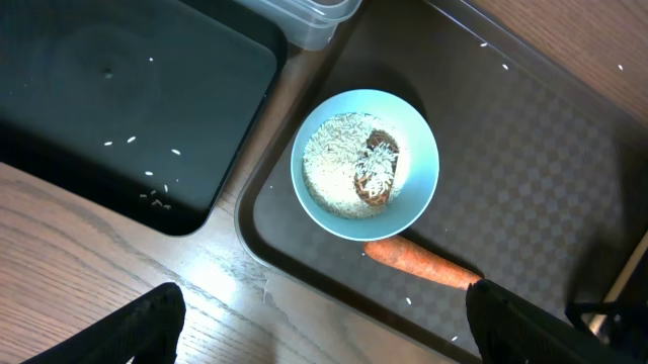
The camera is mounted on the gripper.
Prompt: Find the real distance, not the image one, between the surface at (548,94) and the surface at (250,121).
A) 63.9cm
B) 29.5cm
Response: B

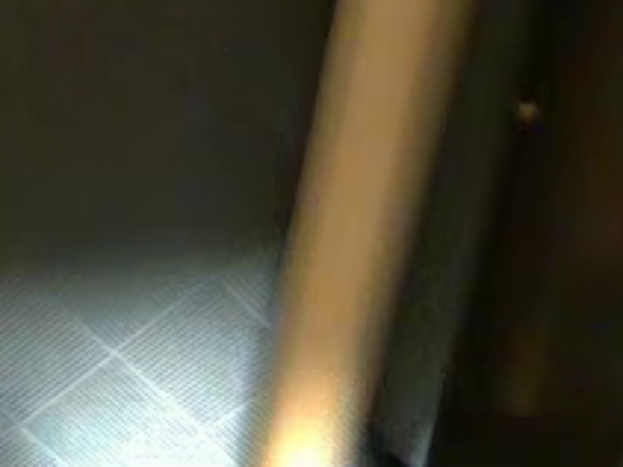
Prompt: Find the real distance, not the image one, between the surface at (48,373) and the surface at (405,122).
A) 7.1cm
B) 4.1cm
Response: B

